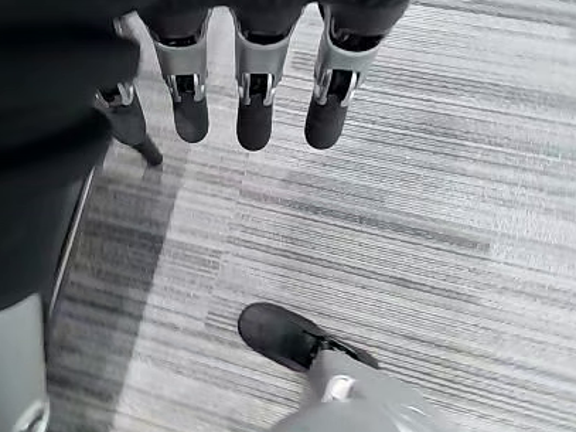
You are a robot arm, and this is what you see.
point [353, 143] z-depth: 24.9 inches
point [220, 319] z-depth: 23.0 inches
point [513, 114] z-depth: 25.1 inches
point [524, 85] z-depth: 25.4 inches
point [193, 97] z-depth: 6.5 inches
